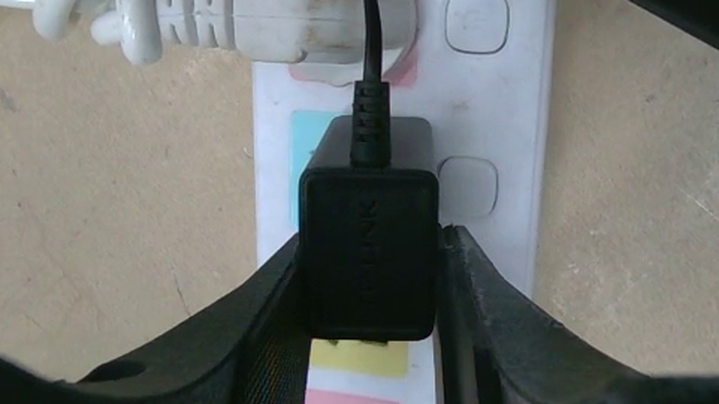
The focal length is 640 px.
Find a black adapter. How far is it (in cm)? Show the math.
Position in the image: (368, 205)
Edges: (301, 228), (440, 228)
Size in pixels = 440 − 301 = 139 px
Actual size ≈ 2.6 cm
Depth = focal length × actual size ÷ size in pixels = 640 × 2.6 ÷ 139 = 12.0 cm
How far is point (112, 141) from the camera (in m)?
0.219
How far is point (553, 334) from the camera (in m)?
0.094
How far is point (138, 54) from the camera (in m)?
0.138
